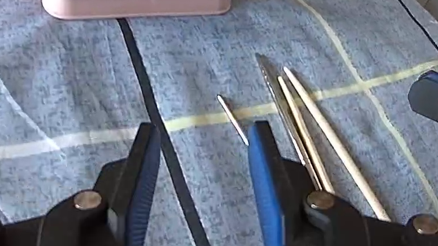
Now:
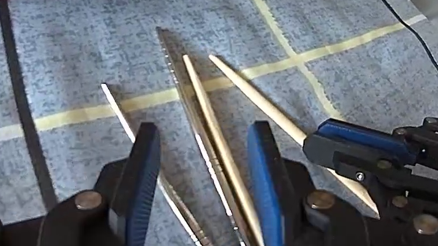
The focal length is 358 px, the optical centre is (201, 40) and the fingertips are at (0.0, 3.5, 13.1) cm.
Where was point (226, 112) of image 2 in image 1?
[313, 123]
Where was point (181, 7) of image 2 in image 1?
[273, 37]
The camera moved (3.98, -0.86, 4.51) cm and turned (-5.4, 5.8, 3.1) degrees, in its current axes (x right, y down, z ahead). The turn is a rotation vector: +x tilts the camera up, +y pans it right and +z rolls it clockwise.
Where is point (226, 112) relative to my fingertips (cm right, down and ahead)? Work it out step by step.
Match in image 1: (313, 123)
Lens distortion: too large to triangulate
Depth ≈ 19.0 cm
Right of the camera = (x − centre x) × depth ÷ focal length = (226 − 201) × 19.0 ÷ 358 = 1.3 cm
Down from the camera = (y − centre y) × depth ÷ focal length = (112 − 40) × 19.0 ÷ 358 = 3.8 cm
Offset = (right, down, depth) − fingertips = (1.3, 3.8, 19.0) − (0.0, 3.5, 13.1) = (1.3, 0.3, 5.9) cm
Between the fingers? no
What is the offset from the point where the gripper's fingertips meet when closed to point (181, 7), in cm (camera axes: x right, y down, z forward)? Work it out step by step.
Match in image 1: (273, 37)
Lens distortion: small
With the camera's turn undone = (273, 37) rotated by (5.4, -5.8, -3.1) degrees = (235, 1)
Shift in x = 235 − 181 = 54 px
Pixels from centre = 235 − 201 = 34 px
Depth = (focal length × move right − pixels from centre × move ahead) ÷ shift = (358 × 3.98 − 34 × 4.51) ÷ 54 = (1424.84 − 153.34) ÷ 54 = 1271.5 ÷ 54 = 23.5 cm
Right of the camera = (x − centre x) × depth ÷ focal length = (181 − 201) × 23.5 ÷ 358 = -1.3 cm
Down from the camera = (y − centre y) × depth ÷ focal length = (7 − 40) × 23.5 ÷ 358 = -2.2 cm
Offset = (right, down, depth) − fingertips = (-1.3, -2.2, 23.5) − (0.0, 3.5, 13.1) = (-1.3, -5.7, 10.4) cm
Between the fingers? no
